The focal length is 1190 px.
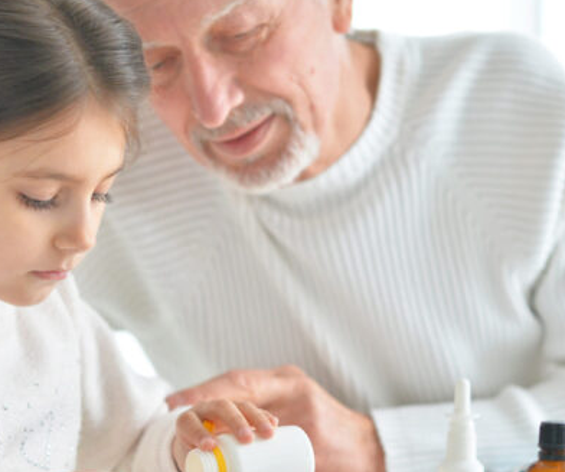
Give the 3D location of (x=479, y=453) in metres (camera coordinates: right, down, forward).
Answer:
(0.25, 0.27, 1.50)

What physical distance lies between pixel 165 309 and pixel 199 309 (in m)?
0.06

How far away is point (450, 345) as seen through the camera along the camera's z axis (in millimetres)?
1722

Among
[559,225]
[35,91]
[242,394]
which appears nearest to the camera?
[35,91]

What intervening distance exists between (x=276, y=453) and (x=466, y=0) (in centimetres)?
308

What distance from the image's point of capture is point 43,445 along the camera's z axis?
124cm

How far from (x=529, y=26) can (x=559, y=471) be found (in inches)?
121

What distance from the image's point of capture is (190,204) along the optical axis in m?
1.83

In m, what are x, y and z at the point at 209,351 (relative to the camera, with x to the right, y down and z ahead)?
(-0.11, 0.18, 1.85)

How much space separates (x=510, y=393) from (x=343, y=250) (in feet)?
1.08

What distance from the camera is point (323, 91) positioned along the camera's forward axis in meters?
1.66

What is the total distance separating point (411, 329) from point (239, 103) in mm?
428

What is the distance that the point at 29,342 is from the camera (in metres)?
1.27

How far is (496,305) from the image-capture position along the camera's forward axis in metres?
1.72

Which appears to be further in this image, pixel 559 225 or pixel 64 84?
pixel 559 225

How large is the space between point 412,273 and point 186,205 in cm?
36

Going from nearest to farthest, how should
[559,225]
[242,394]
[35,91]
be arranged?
[35,91]
[242,394]
[559,225]

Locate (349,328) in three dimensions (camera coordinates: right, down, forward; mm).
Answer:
(99, 136, 1757)

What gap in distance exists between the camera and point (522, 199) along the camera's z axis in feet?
5.58

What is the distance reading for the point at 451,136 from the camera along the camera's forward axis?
5.80 feet

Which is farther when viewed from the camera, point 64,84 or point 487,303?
point 487,303

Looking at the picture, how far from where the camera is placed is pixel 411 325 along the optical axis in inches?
68.0

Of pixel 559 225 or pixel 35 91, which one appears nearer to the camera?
pixel 35 91
